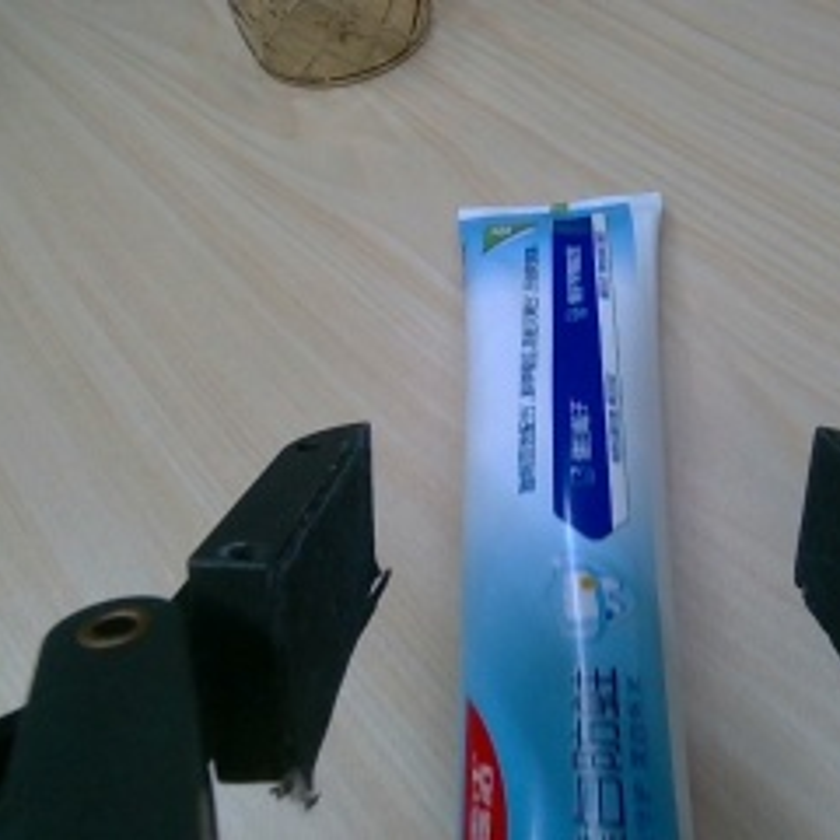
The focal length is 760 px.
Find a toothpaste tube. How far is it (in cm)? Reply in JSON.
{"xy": [572, 747], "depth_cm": 12.3}
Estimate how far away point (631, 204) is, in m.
0.216
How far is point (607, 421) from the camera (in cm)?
15.8
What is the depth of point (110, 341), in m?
0.220
